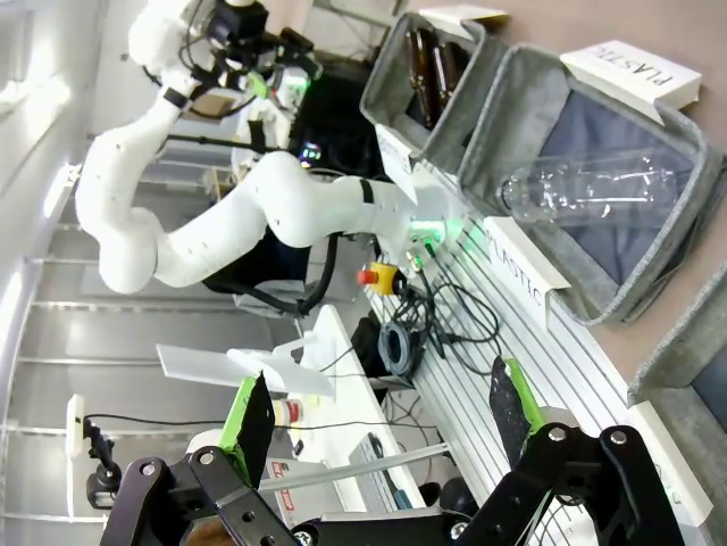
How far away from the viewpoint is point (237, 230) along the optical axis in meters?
0.67

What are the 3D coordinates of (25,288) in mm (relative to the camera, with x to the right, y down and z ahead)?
(-2741, 51, 2546)

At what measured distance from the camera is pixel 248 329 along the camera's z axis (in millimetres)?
3399

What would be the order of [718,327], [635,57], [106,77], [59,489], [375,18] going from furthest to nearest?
[106,77] → [59,489] → [375,18] → [635,57] → [718,327]

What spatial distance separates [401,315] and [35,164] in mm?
3610

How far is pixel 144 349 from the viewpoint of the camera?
2829 millimetres

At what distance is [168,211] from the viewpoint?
4.31m

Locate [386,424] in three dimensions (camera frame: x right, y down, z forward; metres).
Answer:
(0.052, 0.325, 0.906)

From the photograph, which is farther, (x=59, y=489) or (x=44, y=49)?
(x=44, y=49)

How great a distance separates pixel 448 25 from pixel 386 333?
0.70 meters

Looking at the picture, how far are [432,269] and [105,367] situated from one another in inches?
106.98

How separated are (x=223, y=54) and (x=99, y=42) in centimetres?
526.2

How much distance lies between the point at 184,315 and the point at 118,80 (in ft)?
11.50

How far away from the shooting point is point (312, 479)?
727 millimetres

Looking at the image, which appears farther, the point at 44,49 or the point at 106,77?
the point at 106,77

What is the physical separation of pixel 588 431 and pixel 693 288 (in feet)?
1.10

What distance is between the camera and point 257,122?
1815 millimetres

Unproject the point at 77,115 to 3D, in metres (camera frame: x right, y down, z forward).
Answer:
(-3.363, -1.955, 3.749)

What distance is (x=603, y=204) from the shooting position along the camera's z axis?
0.42 meters

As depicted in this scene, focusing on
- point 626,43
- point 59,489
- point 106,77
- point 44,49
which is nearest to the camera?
point 626,43

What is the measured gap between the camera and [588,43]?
1.376ft

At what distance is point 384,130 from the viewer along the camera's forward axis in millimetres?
648

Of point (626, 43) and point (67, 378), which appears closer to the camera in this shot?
point (626, 43)
